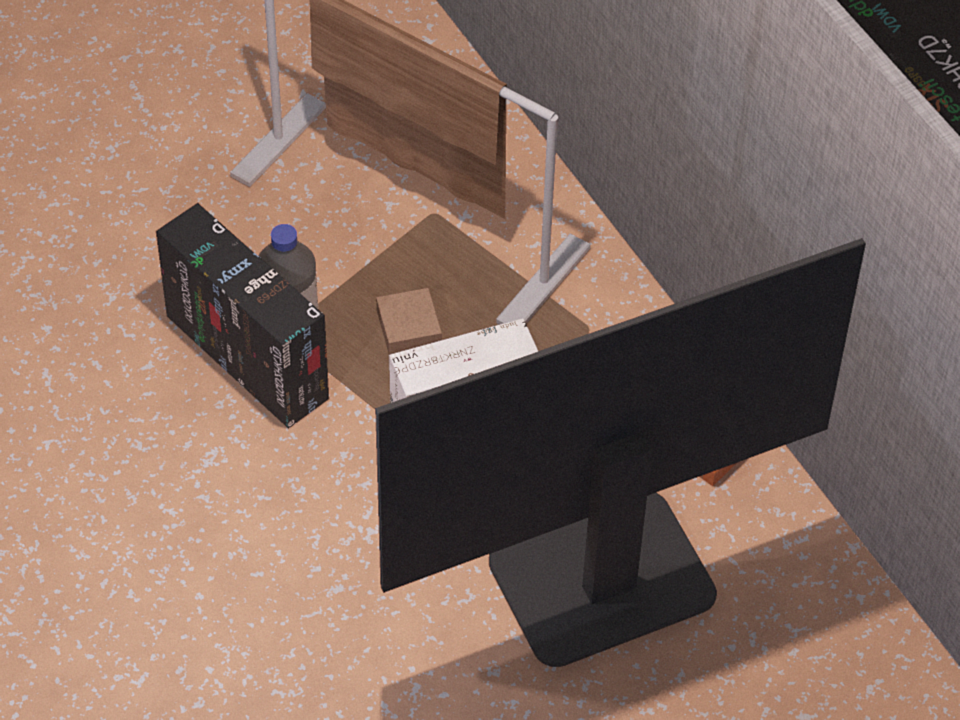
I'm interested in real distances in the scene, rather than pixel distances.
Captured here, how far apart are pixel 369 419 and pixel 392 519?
16.87 inches

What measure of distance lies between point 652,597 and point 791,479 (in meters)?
0.23

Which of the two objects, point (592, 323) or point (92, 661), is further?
point (592, 323)

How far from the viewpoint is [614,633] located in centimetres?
295.3

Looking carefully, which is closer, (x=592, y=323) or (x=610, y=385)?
(x=610, y=385)

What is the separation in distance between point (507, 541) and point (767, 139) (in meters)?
0.82

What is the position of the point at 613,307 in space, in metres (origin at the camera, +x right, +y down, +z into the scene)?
(0.160, -0.063, 3.233)

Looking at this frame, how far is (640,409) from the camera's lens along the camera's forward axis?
2.75 m

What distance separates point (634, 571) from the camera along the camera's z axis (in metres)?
2.96

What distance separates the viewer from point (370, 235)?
329.3cm

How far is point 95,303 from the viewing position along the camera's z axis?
126.96 inches

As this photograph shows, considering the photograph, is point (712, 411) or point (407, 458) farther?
point (712, 411)

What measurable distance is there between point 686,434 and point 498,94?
0.46 m

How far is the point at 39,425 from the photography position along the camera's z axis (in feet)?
10.23

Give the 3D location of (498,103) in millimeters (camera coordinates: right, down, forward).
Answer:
(21, -288, 3030)

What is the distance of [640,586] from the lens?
117.69 inches

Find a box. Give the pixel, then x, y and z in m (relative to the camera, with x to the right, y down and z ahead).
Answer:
(408, 320), at (-0.084, -0.047, 3.181)

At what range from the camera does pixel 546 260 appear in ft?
10.50
